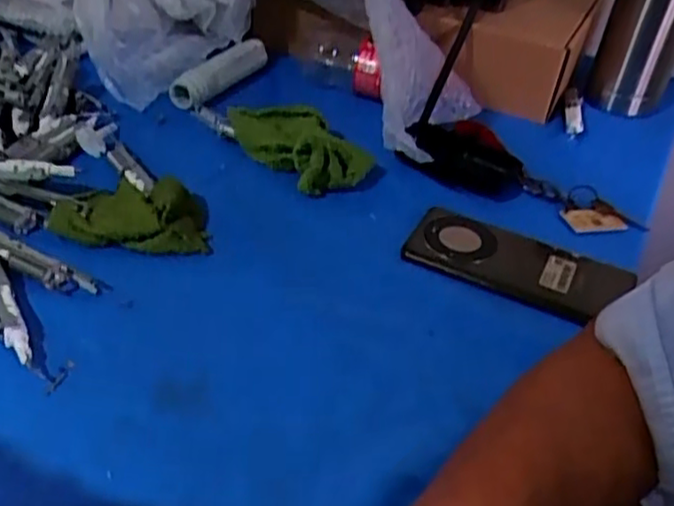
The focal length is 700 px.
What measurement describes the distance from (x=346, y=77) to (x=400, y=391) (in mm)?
405

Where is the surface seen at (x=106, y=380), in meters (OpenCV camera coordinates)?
(-0.137, 0.076, 0.406)

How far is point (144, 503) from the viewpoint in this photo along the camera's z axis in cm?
34.5

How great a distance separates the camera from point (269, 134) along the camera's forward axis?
0.608 m

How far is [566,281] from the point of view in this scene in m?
0.512

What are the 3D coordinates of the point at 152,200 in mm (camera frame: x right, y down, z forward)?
(-138, -40, 515)

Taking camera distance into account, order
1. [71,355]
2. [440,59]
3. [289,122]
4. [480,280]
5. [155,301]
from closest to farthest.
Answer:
[71,355] < [155,301] < [480,280] < [289,122] < [440,59]

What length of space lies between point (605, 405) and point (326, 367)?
16.9cm

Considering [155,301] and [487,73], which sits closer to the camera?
[155,301]

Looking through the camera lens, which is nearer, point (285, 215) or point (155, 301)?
point (155, 301)

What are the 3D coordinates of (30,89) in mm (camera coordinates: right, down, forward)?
(-278, -149, 618)

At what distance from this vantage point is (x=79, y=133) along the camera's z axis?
23.03 inches

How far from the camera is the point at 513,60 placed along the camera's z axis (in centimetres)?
75.0

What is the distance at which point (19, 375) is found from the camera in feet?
1.300

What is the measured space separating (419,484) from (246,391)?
114 millimetres

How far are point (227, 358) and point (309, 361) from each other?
51mm

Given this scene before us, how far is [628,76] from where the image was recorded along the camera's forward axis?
759mm

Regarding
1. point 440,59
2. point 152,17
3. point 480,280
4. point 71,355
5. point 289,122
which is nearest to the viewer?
point 71,355

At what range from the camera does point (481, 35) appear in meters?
0.714

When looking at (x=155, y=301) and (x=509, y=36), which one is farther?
(x=509, y=36)

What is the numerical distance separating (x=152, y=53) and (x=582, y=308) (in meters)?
0.499

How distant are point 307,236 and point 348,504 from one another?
0.225 m

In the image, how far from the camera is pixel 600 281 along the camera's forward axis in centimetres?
50.9
